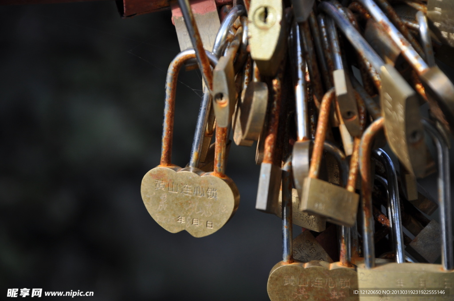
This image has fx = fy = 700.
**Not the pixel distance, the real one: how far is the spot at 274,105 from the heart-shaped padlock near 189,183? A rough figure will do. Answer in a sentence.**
The distance of the spot at 274,105 from the heart-shaped padlock near 189,183 is about 6cm.

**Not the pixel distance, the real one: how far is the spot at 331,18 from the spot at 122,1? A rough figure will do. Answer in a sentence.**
The distance of the spot at 331,18 from the spot at 122,1 is about 15cm.

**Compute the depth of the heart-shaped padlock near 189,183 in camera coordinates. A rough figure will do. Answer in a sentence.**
Relative to the camera, the heart-shaped padlock near 189,183 sits at a depth of 38cm.

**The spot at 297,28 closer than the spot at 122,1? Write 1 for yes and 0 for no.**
1

